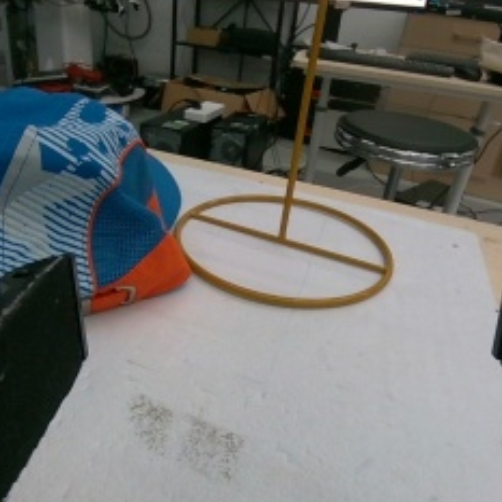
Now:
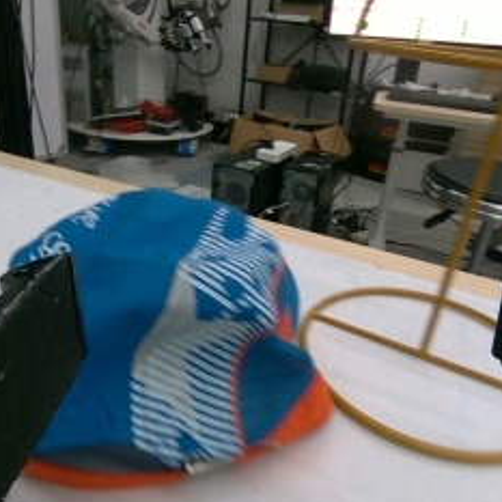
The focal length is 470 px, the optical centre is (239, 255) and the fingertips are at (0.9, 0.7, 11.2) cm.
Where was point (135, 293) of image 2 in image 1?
out of view
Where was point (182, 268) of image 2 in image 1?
[30, 129]
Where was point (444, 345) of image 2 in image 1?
[301, 234]
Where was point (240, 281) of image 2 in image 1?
[85, 142]
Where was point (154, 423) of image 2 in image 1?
[11, 260]
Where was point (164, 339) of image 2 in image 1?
[20, 192]
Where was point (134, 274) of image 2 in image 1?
out of view
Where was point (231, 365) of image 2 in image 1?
[85, 221]
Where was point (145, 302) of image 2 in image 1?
out of view
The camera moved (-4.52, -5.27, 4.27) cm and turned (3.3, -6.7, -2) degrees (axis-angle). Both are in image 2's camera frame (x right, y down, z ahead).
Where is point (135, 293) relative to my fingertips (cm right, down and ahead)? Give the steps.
Match in image 1: out of view, so can't triangulate
Depth ≈ 17.2 cm
Right of the camera = (x - centre x) × depth / focal length = (135 - 239) × 17.2 / 470 = -3.8 cm
Down from the camera = (y - centre y) × depth / focal length = (293 - 255) × 17.2 / 470 = 1.4 cm
From the fingertips = (right, down, depth) - fingertips = (-3.8, 1.4, 17.2) - (0.9, 0.7, 11.2) = (-4.7, 0.7, 6.0) cm
Between the fingers? no
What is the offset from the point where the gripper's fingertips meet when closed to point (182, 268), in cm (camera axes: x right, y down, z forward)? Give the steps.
Match in image 1: (30, 129)
Lens distortion: small
Corrected for the turn = (30, 129) rotated by (-3.3, 6.7, 2) degrees = (99, 156)
Disparity in y = 156 - 268 = -112 px
Pixels from centre = 156 - 255 = -99 px
Depth = (focal length × move down - pixels from centre × move ahead) / disparity = (470 × (-5.27) - (-99) × 4.27) / (-112) = (-2476.9 - (-422.73)) / (-112) = -2054.17 / (-112) = 18.3 cm
Right of the camera = (x - centre x) × depth / focal length = (182 - 239) × 18.3 / 470 = -2.2 cm
Down from the camera = (y - centre y) × depth / focal length = (268 - 255) × 18.3 / 470 = 0.5 cm
From the fingertips = (right, down, depth) - fingertips = (-2.2, 0.5, 18.3) - (0.9, 0.7, 11.2) = (-3.1, -0.2, 7.1) cm
Between the fingers? no
